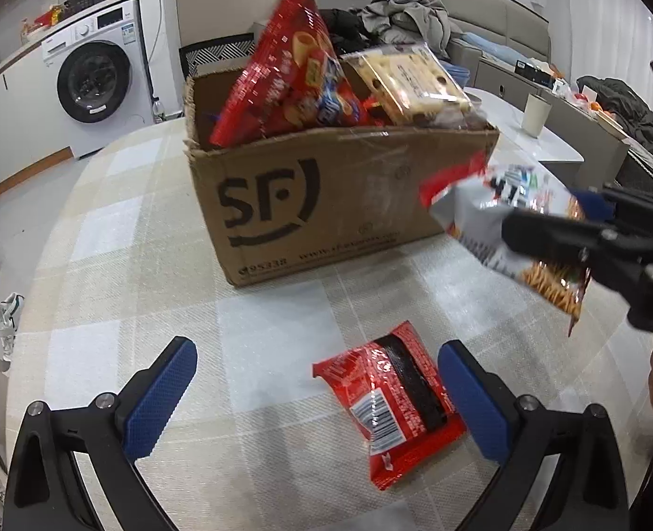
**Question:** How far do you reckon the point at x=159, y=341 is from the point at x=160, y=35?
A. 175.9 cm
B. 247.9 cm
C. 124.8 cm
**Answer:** A

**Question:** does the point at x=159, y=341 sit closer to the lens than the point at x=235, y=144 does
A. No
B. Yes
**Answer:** A

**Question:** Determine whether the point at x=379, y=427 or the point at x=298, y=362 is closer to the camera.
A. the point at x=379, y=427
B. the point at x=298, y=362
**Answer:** A

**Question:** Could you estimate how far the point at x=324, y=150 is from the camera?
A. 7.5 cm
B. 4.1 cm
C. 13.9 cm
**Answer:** C

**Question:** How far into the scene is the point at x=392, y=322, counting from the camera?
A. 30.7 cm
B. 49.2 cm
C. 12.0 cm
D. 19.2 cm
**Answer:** D

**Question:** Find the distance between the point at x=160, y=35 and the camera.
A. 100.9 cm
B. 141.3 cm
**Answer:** A

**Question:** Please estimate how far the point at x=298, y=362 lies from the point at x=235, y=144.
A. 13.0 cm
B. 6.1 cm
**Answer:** A

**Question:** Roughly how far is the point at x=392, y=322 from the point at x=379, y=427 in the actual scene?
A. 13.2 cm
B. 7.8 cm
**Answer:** B

